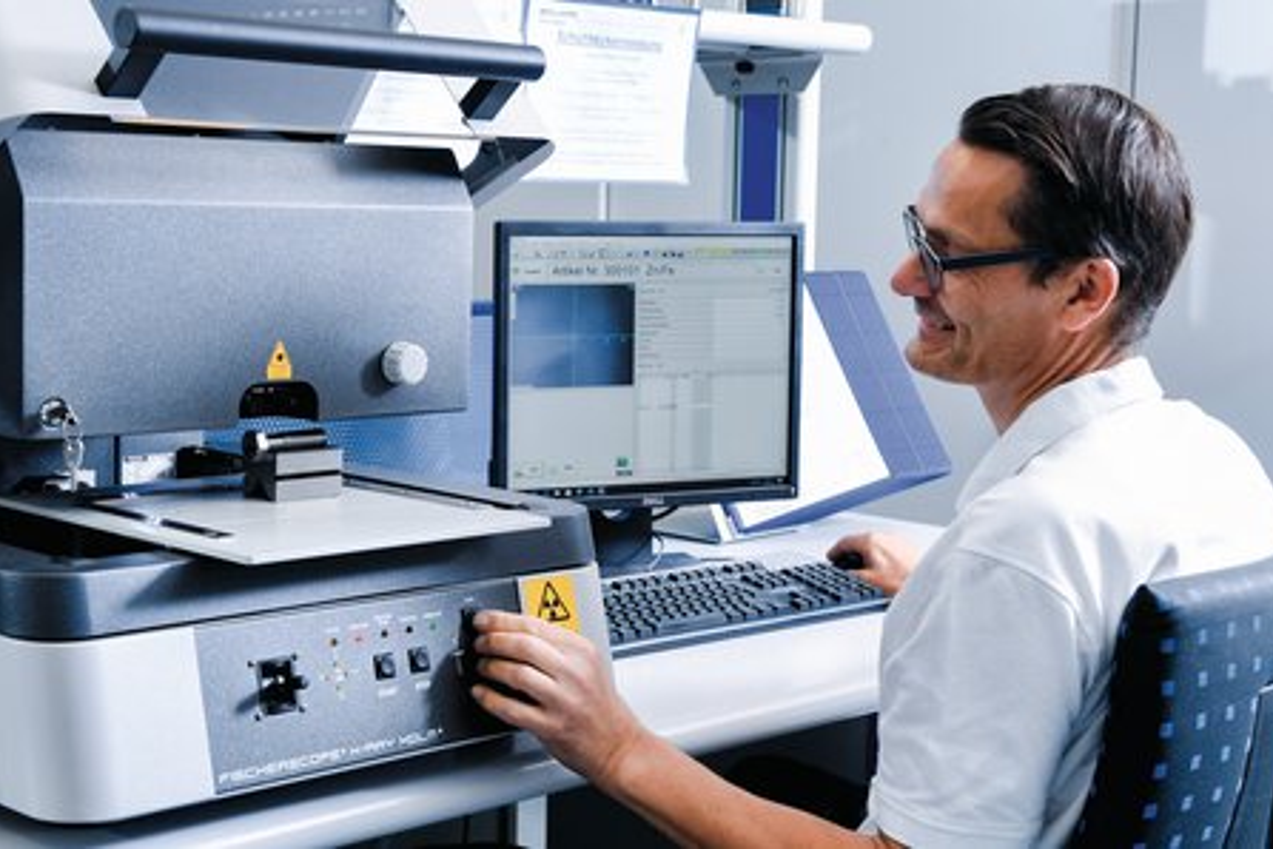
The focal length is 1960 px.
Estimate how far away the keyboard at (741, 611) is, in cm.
175.5
